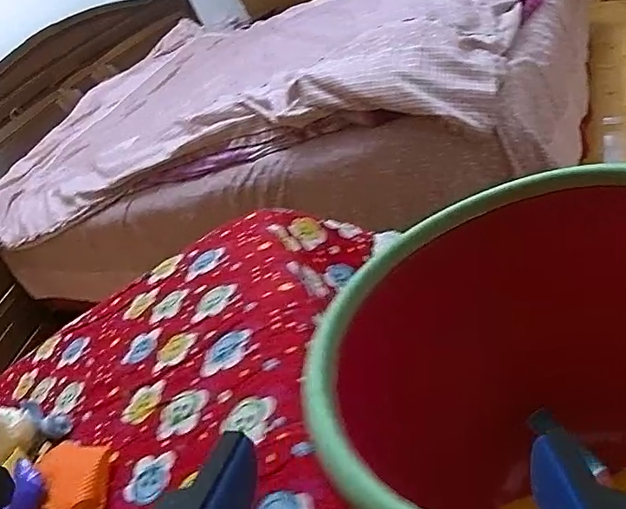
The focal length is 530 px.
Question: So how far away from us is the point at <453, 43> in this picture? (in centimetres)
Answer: Estimated at 77.9 centimetres.

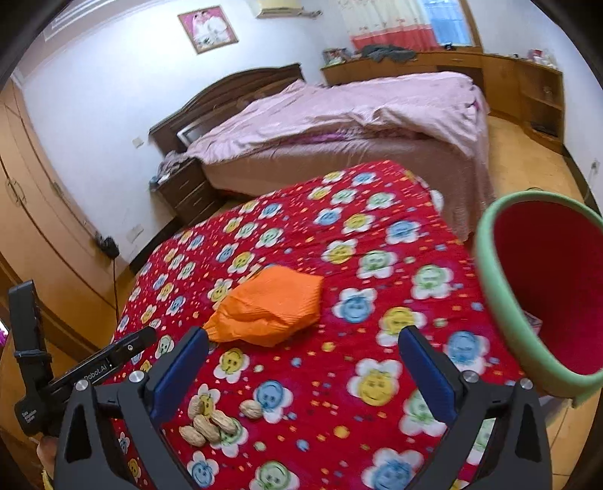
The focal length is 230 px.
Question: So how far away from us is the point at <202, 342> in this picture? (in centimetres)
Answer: Estimated at 10.0 centimetres.

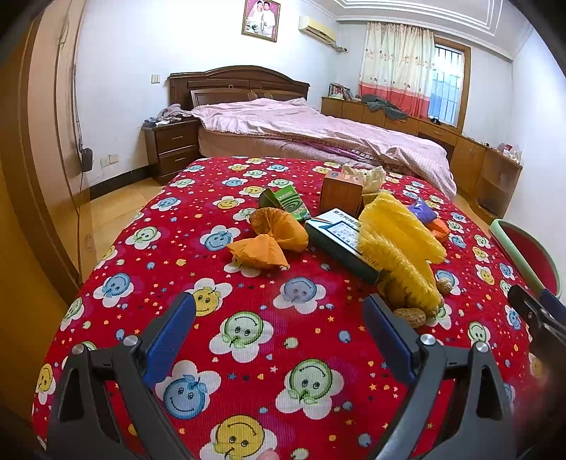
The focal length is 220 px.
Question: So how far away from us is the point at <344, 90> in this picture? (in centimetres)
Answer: Estimated at 307.1 centimetres.

